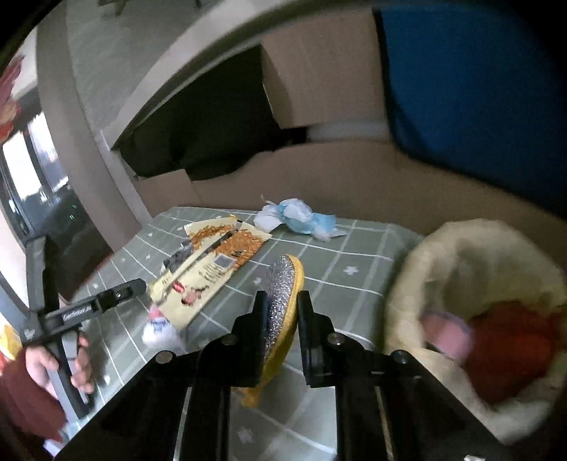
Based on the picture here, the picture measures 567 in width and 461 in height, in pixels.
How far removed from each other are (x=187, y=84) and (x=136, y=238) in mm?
409

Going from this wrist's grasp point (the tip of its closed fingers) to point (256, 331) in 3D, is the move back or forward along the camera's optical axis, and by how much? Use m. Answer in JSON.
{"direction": "back", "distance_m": 0.044}

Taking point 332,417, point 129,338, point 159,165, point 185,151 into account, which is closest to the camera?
point 332,417

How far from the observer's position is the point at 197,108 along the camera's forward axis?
29.8 cm

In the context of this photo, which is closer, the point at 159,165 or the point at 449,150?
the point at 449,150

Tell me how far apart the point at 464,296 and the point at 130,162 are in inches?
34.55

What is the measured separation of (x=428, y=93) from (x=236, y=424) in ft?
1.140

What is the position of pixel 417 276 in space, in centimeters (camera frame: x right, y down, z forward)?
(12.2, 3.3, 17.1)

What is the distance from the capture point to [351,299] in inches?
8.21

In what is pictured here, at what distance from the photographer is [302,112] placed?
0.243m

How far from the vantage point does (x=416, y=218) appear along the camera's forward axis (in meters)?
0.251

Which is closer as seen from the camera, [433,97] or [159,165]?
[433,97]

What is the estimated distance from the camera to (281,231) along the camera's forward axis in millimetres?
335

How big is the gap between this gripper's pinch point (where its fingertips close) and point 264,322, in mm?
36

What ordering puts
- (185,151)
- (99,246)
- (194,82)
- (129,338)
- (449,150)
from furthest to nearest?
(99,246) > (185,151) > (194,82) > (129,338) > (449,150)

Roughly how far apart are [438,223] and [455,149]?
0.351 feet

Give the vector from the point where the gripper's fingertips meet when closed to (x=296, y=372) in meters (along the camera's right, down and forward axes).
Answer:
(0.010, 0.078, 0.035)

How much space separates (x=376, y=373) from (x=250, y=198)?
377mm

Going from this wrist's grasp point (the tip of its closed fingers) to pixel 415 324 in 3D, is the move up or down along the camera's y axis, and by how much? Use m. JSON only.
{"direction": "down", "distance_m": 0.028}

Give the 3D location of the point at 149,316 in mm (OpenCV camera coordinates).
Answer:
(-172, 99, 232)

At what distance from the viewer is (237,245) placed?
298 mm

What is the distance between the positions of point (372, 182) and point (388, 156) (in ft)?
0.141

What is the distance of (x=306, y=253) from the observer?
0.283m

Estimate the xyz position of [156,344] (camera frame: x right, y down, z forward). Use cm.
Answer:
(-15.0, 12.4, 20.7)

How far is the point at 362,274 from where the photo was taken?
0.753 ft

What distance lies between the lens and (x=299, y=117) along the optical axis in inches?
9.84

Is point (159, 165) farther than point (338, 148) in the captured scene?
Yes
